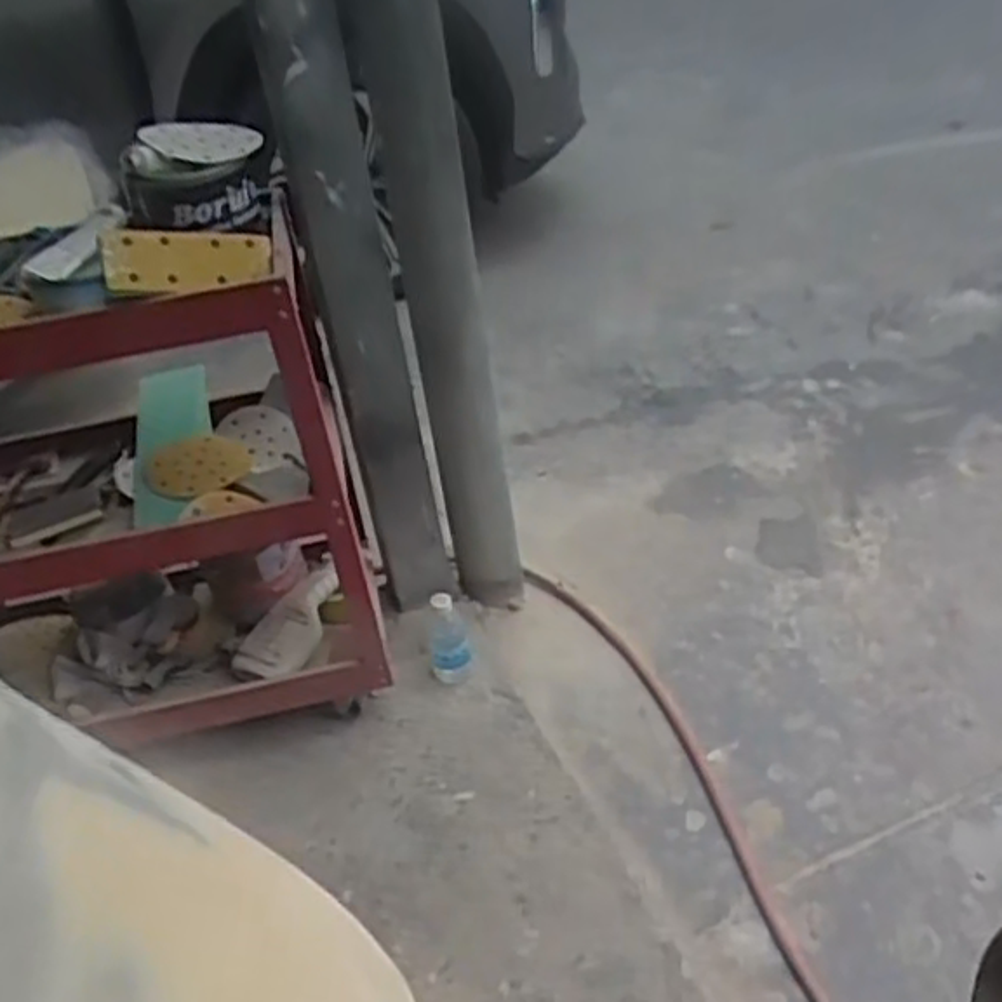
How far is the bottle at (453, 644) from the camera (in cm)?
164.7
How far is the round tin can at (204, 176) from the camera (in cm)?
129.5
